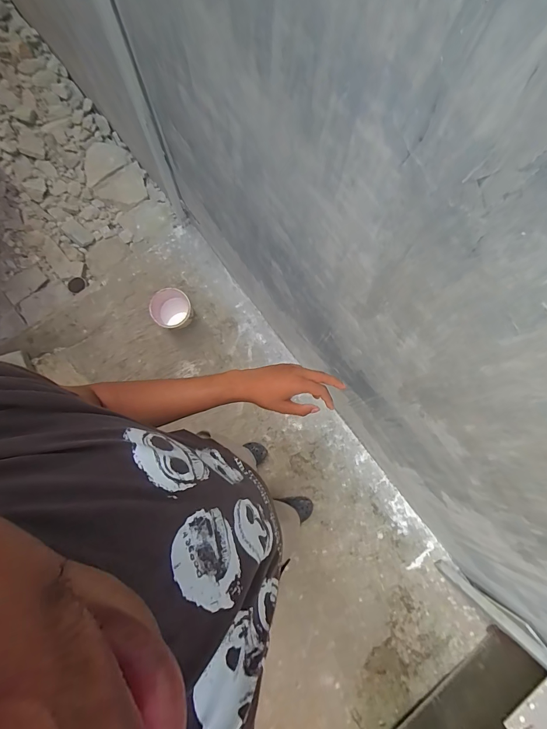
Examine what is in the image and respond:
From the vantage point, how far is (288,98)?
20.85 inches

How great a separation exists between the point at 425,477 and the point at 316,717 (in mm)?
1125

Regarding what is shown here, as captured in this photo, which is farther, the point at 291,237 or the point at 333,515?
the point at 333,515

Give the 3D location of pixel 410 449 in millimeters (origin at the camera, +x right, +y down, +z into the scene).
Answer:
(408, 252, 1040)

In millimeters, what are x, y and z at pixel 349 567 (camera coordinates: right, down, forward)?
(316, 849, 1465)

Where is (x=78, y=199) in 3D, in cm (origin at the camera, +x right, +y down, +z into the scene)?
(-90.7, -76.8, 162.6)

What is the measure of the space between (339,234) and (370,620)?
60.37 inches

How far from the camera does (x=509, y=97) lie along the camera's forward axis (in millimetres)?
297

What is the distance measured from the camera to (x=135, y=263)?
5.135ft

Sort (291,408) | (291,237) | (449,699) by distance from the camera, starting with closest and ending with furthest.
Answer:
(291,408) → (291,237) → (449,699)

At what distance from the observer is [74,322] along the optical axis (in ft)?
4.933

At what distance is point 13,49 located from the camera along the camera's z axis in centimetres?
166.1

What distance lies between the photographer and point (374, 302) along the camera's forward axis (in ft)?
2.287

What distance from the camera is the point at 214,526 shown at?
0.340m

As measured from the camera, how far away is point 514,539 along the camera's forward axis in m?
0.843

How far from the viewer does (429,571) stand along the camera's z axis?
56.01 inches

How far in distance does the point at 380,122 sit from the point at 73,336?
147.5cm

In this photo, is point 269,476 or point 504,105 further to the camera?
point 269,476

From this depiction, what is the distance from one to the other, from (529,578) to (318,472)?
30.67 inches

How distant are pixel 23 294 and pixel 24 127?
0.836 m

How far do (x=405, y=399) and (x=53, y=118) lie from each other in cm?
202.0

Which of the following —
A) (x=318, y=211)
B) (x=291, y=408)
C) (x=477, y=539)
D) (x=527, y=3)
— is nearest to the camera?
(x=527, y=3)

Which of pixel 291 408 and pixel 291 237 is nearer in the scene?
pixel 291 408
